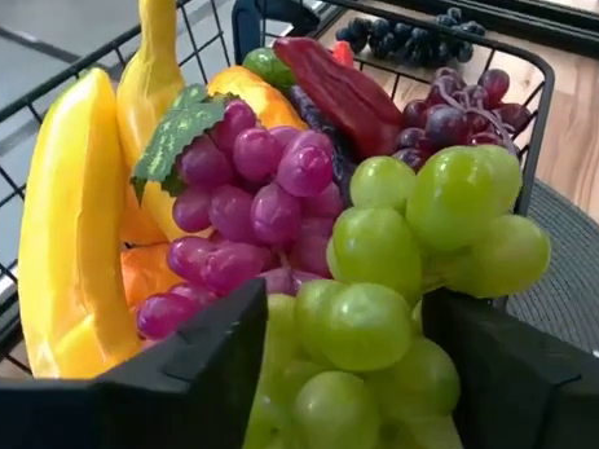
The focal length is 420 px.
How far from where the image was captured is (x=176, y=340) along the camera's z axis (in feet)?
0.232

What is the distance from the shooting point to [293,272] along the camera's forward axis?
0.144 meters

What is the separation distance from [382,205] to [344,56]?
0.168 metres

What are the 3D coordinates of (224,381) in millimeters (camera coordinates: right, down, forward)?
(-12, 26, 69)

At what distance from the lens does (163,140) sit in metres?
0.163

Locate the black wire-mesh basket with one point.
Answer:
(519, 67)

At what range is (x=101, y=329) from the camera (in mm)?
167

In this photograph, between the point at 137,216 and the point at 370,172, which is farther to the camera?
the point at 137,216

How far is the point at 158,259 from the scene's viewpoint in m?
0.230

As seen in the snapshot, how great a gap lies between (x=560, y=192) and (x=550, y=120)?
9.8 centimetres

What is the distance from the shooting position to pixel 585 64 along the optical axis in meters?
0.458

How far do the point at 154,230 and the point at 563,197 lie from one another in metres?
0.310

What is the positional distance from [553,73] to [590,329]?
0.163 m

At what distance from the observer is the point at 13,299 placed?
10.11 inches

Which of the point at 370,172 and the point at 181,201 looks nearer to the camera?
the point at 370,172

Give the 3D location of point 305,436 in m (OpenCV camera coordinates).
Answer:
(0.001, 0.043, 0.085)

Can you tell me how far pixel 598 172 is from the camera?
35.1cm
